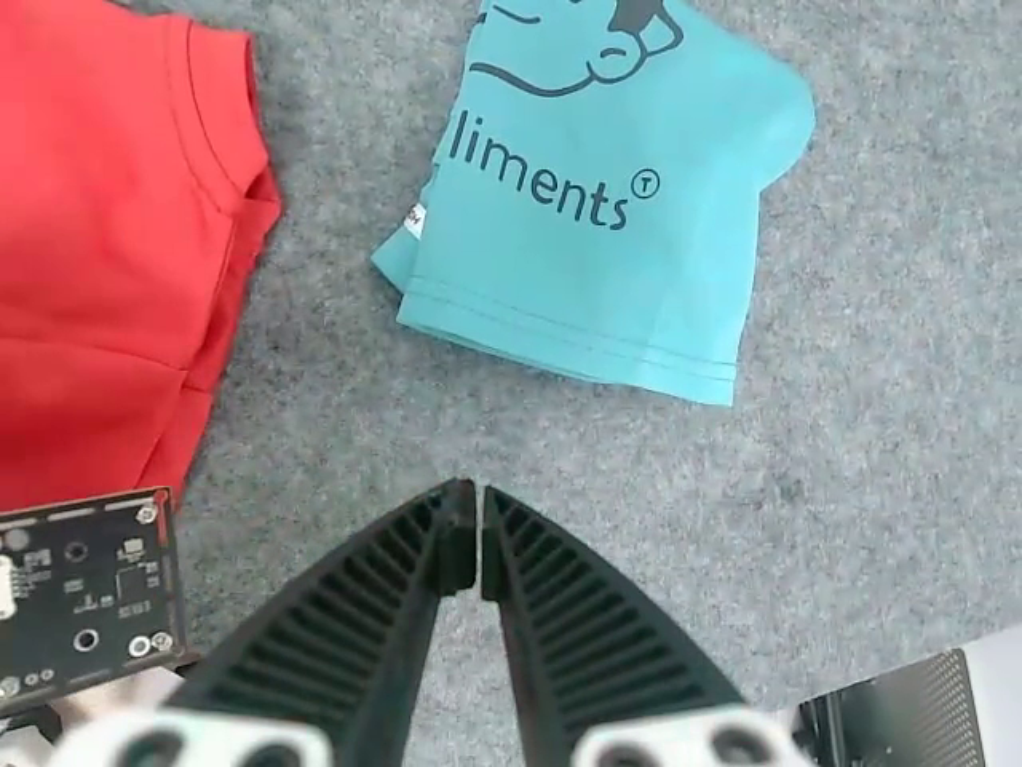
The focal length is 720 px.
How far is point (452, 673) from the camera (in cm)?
29.2
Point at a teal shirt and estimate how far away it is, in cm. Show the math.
Position in the image: (623, 240)
Opposite edges: (445, 135), (757, 228)
Size in the image = √((757 - 445)² + (228 - 135)²) = 326 px
True size ≈ 13.0 cm
Distance from the camera = focal length · true size / size in the image = 720 · 13.0 / 326 = 28.7 cm
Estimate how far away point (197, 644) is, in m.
0.260
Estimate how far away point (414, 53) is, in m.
0.286
